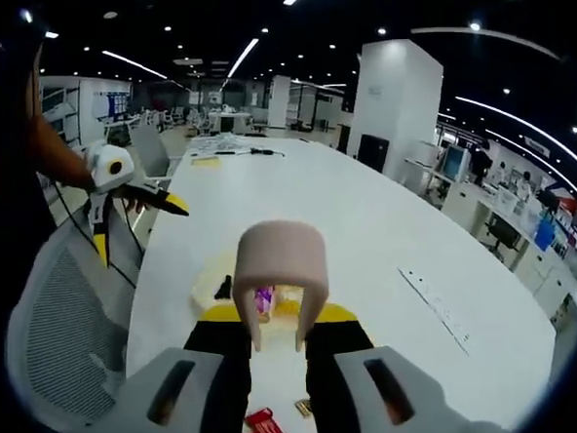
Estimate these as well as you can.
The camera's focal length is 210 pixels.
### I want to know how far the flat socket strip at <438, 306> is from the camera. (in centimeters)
34 cm

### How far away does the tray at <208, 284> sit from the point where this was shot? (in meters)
0.33 m

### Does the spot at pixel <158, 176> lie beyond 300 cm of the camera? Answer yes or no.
no

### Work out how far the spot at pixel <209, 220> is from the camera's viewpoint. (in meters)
0.52 m

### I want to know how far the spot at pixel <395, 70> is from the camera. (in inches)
84 in

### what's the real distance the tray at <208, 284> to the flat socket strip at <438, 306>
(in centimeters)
49 cm

